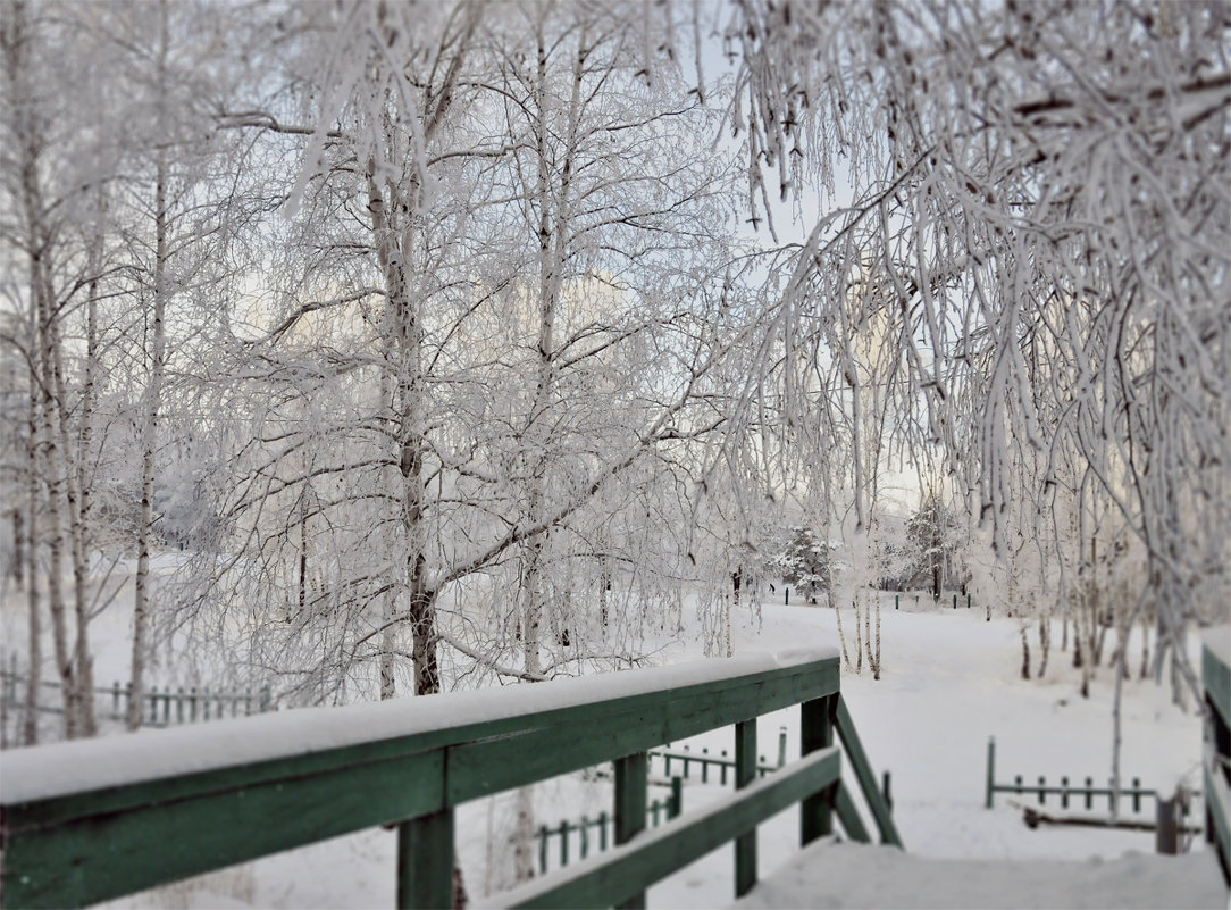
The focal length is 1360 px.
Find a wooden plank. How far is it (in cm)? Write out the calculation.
Pixel: (621, 731)
Edges: (449, 775), (836, 671)
Span in the image = √((836 - 449)² + (775 - 671)²) = 401 px
Real span ≈ 147.6 cm
Distance = focal length · real span / span in the image = 1360 · 147.6 / 401 = 500.6 cm
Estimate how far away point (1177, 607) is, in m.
4.31
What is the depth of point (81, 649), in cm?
406.6
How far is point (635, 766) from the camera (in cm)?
512.0
